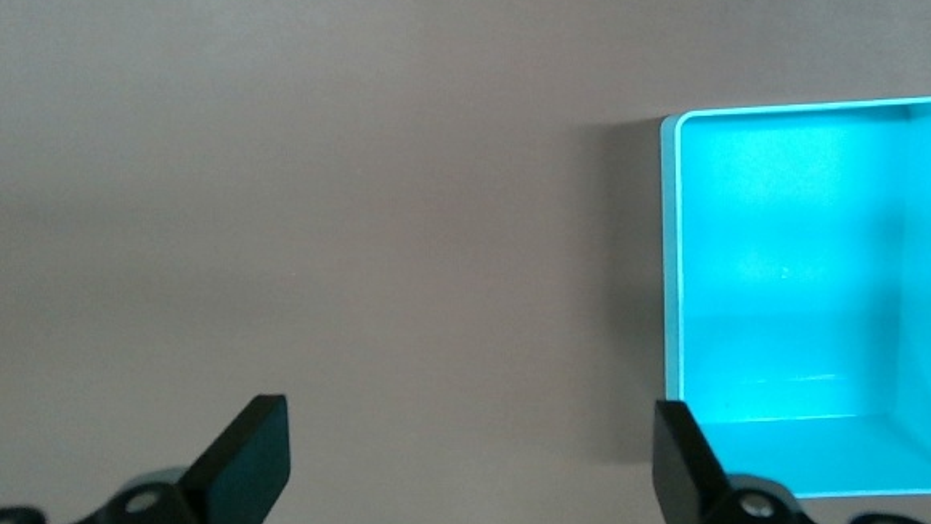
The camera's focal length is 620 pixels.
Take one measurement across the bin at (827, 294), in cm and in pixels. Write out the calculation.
Actual size ≈ 32.4 cm
Edge pixels: (833, 103), (841, 495)
Size in pixels = sqrt((841 - 833)^2 + (495 - 103)^2) = 392 px
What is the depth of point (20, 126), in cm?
55.7
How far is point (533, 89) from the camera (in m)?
0.546
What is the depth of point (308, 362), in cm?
59.1
